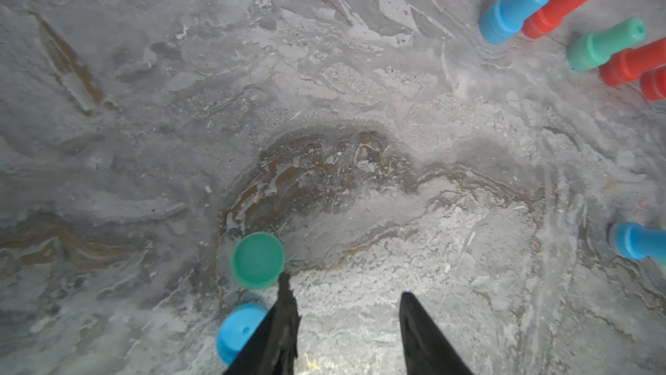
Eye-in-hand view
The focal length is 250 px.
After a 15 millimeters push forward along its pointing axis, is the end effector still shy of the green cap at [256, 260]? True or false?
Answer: true
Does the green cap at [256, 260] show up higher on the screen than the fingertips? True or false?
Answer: True.
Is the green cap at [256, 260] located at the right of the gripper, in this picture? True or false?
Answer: false
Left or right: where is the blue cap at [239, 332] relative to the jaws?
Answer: Left.
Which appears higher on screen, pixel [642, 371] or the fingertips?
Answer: In the picture, the fingertips appear higher than pixel [642, 371].
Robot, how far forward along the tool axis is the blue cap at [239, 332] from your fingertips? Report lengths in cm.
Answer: Close to 1.2 centimeters.
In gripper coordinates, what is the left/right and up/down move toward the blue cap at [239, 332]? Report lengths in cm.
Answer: Go 5.4 centimeters left and 3.5 centimeters down.
